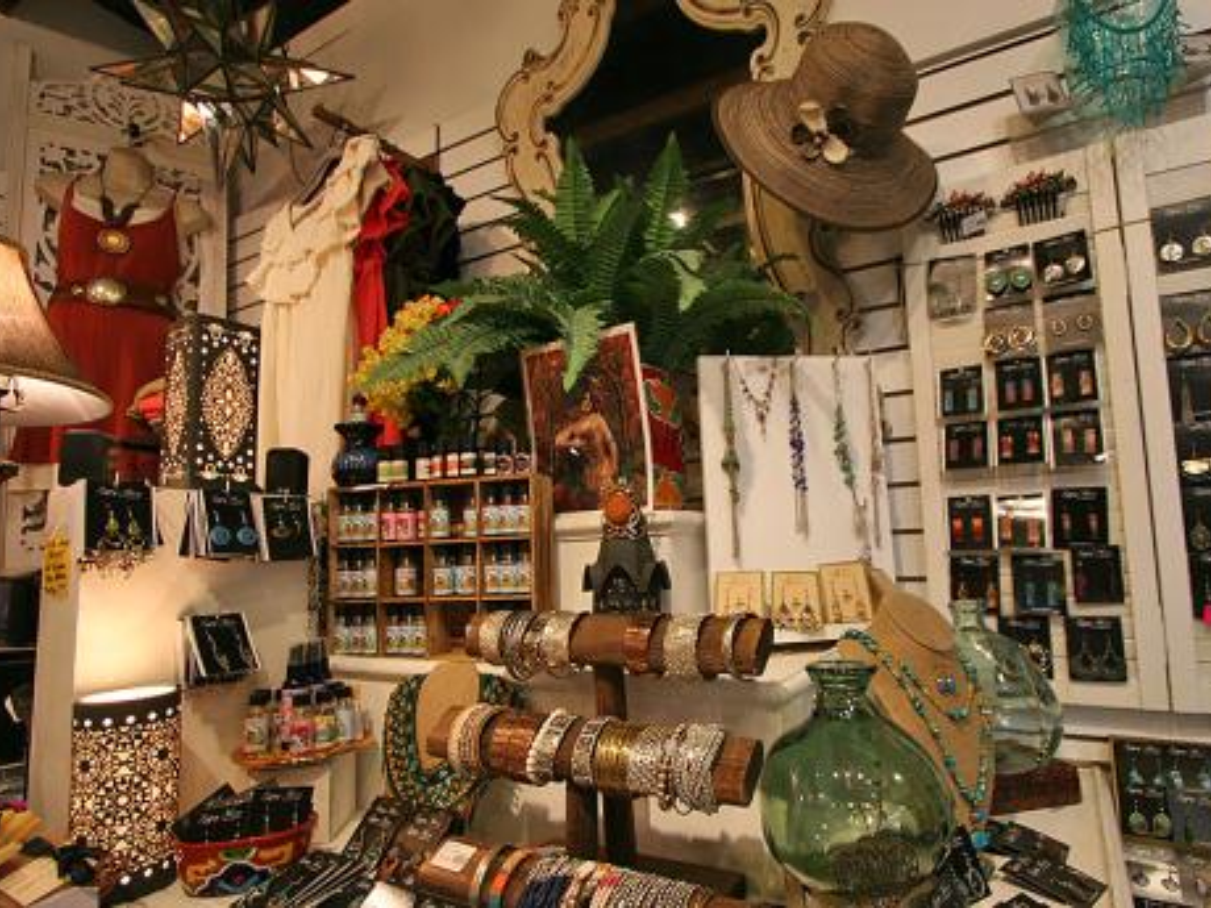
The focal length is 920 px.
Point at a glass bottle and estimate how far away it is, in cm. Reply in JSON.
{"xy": [854, 796], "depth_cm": 93.8}
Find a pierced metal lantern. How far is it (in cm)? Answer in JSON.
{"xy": [127, 785], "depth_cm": 121.4}
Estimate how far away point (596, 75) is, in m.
2.202
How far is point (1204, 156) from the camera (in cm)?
144.7
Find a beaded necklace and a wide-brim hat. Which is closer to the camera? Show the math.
Beaded necklace: pixel (933, 727), depth ≈ 113.9 cm
Wide-brim hat: pixel (835, 132), depth ≈ 158.2 cm
Compare the depths: 113.9 < 158.2
Closer to the camera: beaded necklace
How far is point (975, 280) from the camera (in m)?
1.641
